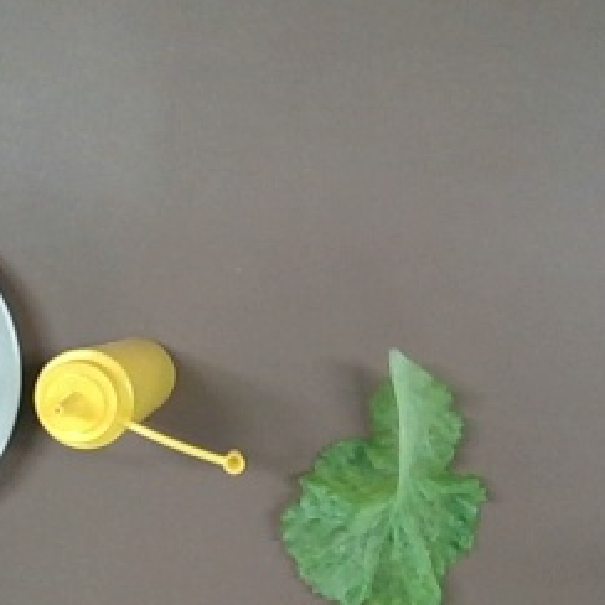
Prompt: Planning a pinch grasp: is the lettuce narrower than the 6 cm finger gap?
Response: No

